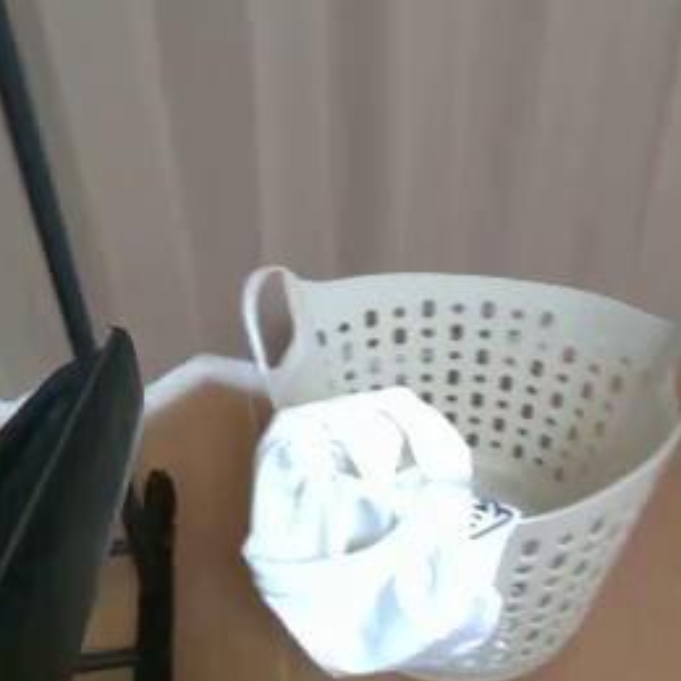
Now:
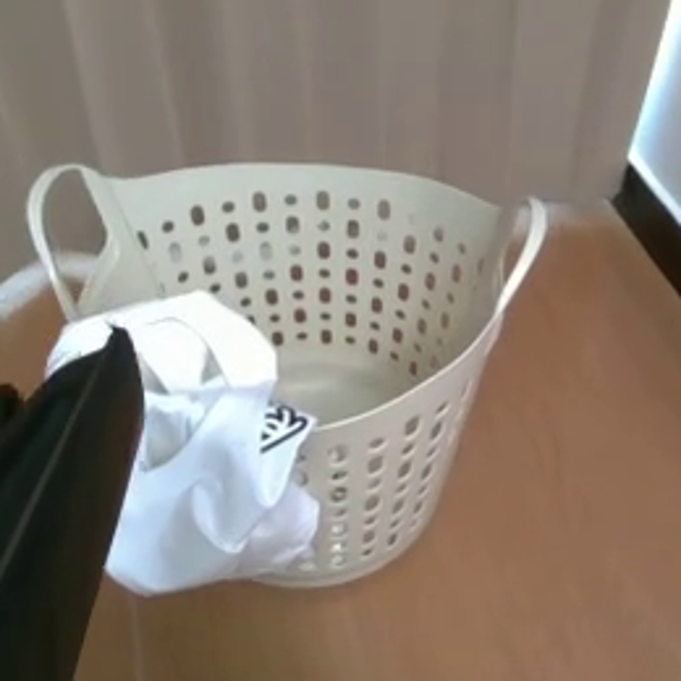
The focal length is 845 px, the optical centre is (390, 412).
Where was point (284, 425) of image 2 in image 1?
[489, 516]
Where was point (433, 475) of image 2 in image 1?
[598, 578]
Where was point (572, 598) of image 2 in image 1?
out of view
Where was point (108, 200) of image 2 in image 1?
[299, 300]
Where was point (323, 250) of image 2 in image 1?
[482, 356]
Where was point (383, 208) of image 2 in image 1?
[547, 319]
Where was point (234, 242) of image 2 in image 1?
[399, 345]
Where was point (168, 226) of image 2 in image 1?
[344, 327]
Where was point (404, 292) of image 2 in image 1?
[557, 400]
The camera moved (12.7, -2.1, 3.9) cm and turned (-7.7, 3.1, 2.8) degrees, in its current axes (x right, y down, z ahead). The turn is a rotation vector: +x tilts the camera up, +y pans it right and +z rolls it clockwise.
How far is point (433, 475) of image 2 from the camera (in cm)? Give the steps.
Same point in image 1: (598, 578)
Lens distortion: small
Without the rotation = (598, 578) rotated by (7.7, -3.1, -2.8) degrees = (552, 452)
Shift in x = 552 - 433 = 119 px
Pixels from centre = 552 - 390 = 162 px
Depth = (focal length · move right - pixels from centre · move ahead) / shift = (845 · 12.7 - 162 · 3.9) / 119 = (10731.5 - 631.8) / 119 = 10099.7 / 119 = 84.9 cm
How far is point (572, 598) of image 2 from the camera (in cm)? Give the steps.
Same point in image 1: out of view, so can't triangulate
Estimated depth ≈ 94.6 cm
